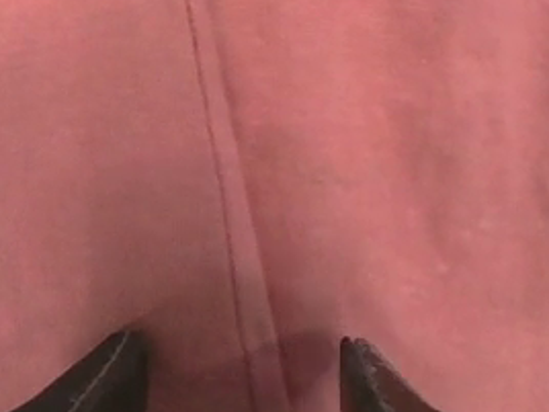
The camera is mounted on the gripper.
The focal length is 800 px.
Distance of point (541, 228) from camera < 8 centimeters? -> No
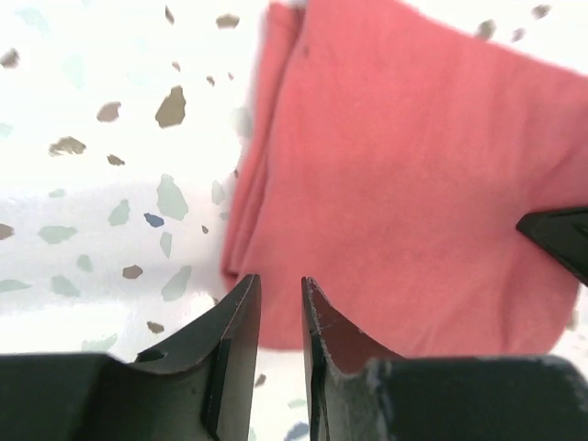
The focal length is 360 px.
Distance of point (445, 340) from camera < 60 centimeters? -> Yes
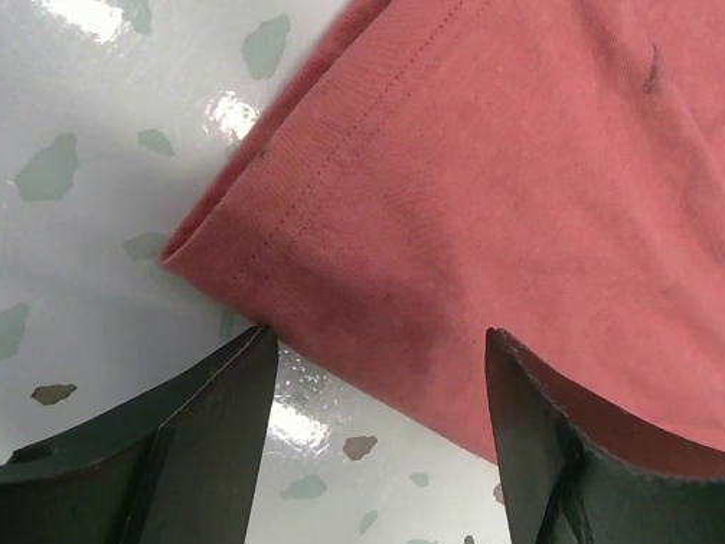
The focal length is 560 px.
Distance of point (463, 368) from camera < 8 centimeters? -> No
